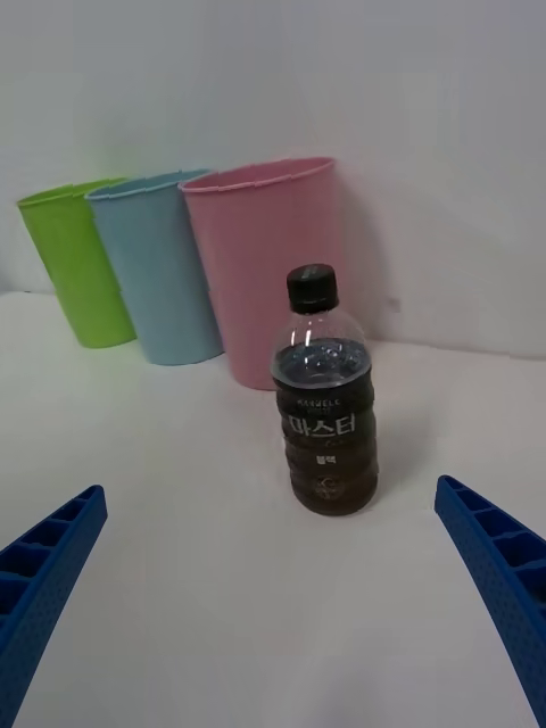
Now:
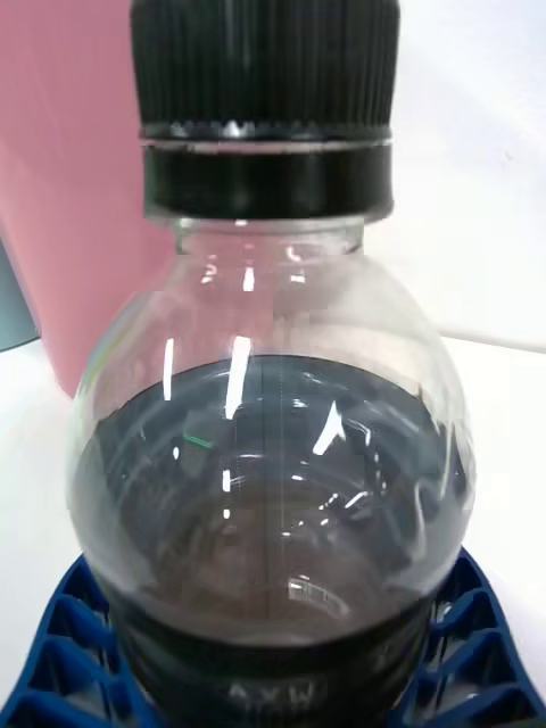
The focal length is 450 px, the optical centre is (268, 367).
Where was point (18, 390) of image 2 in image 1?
[212, 378]
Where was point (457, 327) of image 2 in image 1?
[469, 344]
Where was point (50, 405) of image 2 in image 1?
[228, 385]
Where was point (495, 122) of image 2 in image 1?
[467, 226]
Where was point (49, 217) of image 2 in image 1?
[237, 293]
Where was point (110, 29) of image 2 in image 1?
[265, 225]
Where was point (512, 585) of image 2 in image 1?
[445, 459]
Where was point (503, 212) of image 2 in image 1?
[482, 273]
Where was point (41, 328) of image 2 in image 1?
[227, 344]
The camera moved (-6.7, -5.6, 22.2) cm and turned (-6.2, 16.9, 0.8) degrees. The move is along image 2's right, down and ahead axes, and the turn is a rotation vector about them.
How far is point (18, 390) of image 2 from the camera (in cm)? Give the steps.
Match in image 1: (212, 378)
Lens distortion: small
Corrected for the turn = (212, 378) rotated by (6.2, -16.9, -0.8) degrees = (67, 330)
Parallax in y = 330 - 390 = -60 px
Pixels from centre = 330 - 367 = -37 px
Depth = (focal length * move down - pixels from centre * move ahead) / parallax = (450 * (-5.6) - (-37) * 22.2) / (-60) = (-2520 - (-821.4)) / (-60) = -1698.6 / (-60) = 28.3 cm
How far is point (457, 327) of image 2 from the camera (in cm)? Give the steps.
Match in image 1: (469, 344)
Lens distortion: small
Corrected for the turn = (469, 344) rotated by (6.2, -16.9, -0.8) degrees = (325, 296)
Parallax in x = 325 - 457 = -132 px
Pixels from centre = 325 - 268 = 57 px
Depth = (focal length * move right - pixels from centre * move ahead) / parallax = (450 * (-6.7) - 57 * 22.2) / (-132) = (-3015 - 1265.4) / (-132) = -4280.4 / (-132) = 32.4 cm
